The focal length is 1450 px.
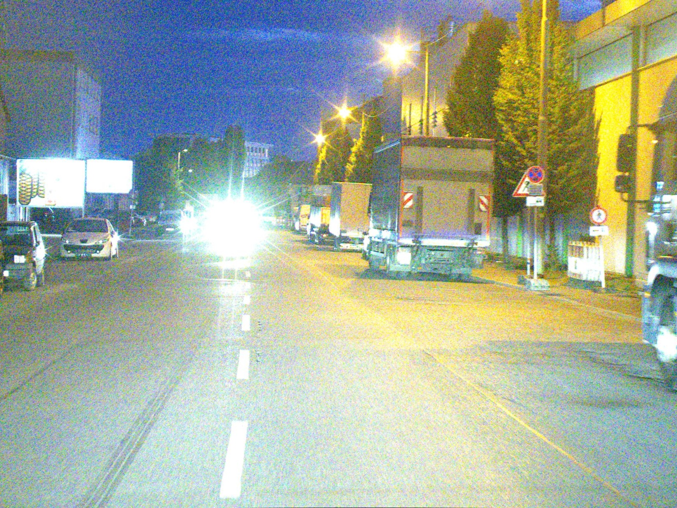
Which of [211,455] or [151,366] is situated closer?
[211,455]

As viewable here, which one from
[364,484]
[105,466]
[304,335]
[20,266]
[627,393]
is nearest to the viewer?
[364,484]

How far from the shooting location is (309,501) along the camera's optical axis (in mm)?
8167

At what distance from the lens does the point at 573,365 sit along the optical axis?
50.9ft

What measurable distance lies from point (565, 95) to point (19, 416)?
34.3 m

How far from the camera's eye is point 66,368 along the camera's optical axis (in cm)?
1471

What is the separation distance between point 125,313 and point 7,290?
524 centimetres

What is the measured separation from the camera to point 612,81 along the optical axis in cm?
4474

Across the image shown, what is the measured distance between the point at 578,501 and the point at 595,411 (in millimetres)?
3797

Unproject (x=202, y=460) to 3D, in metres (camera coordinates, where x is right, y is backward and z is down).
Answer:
(-0.87, -9.34, 1.32)

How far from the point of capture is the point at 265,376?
14249 millimetres

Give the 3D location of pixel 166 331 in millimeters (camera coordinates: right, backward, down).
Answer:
(-2257, -19066, 1008)

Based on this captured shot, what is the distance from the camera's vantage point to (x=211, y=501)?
8030mm

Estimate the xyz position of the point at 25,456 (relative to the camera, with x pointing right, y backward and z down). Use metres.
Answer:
(-2.02, -9.40, 1.30)

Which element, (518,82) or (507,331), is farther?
(518,82)

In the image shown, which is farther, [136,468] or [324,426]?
[324,426]

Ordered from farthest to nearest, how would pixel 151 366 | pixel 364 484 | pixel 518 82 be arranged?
pixel 518 82
pixel 151 366
pixel 364 484

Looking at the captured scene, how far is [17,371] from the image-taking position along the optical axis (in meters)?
14.3

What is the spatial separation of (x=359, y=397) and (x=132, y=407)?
2073 mm

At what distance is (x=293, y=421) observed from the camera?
11.1m

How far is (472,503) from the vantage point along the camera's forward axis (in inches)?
314

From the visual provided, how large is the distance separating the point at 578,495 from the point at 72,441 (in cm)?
366

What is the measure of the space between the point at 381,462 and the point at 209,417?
7.66 feet
